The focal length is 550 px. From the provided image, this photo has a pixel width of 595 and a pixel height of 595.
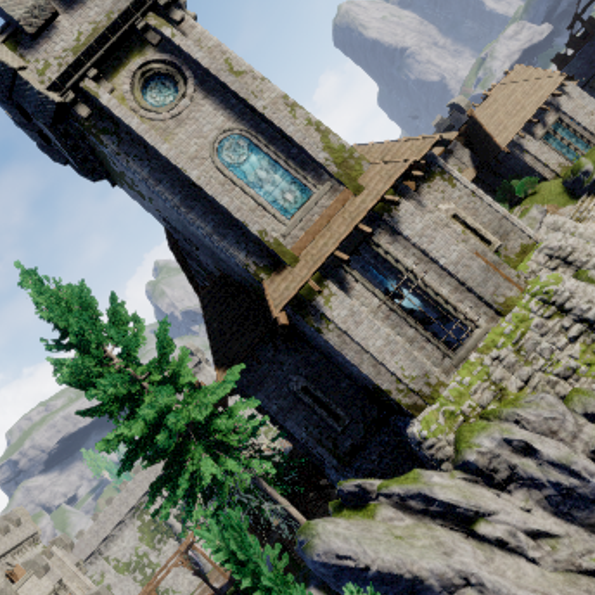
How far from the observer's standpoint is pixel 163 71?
19860mm

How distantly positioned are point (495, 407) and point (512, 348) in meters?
2.00

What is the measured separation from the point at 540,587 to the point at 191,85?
18.7 m

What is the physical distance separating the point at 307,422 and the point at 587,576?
9549 millimetres

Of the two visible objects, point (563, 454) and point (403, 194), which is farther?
point (403, 194)

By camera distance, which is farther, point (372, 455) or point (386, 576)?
point (372, 455)

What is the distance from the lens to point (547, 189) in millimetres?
38775

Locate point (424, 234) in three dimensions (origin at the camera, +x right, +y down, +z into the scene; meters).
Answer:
(4.14, -2.14, 19.35)

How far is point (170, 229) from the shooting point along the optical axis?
24143 mm

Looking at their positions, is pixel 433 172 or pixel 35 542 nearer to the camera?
pixel 433 172

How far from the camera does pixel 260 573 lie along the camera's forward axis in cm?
703

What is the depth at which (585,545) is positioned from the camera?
15430 mm

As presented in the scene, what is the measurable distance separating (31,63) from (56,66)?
0.90m

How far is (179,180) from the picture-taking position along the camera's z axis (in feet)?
63.4

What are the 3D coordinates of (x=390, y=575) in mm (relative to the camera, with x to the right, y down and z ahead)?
(2356, 7355, 15023)

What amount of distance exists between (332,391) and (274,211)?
7237mm

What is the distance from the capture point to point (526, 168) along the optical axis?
40.5 meters

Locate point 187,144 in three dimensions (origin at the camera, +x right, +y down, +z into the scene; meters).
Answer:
(-3.99, -5.46, 19.39)

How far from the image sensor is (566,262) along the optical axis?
2233 centimetres

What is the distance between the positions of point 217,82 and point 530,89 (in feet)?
96.9

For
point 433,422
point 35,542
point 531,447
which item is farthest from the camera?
point 35,542

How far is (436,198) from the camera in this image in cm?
2302

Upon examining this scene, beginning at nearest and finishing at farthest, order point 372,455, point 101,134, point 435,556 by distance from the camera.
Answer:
1. point 435,556
2. point 101,134
3. point 372,455
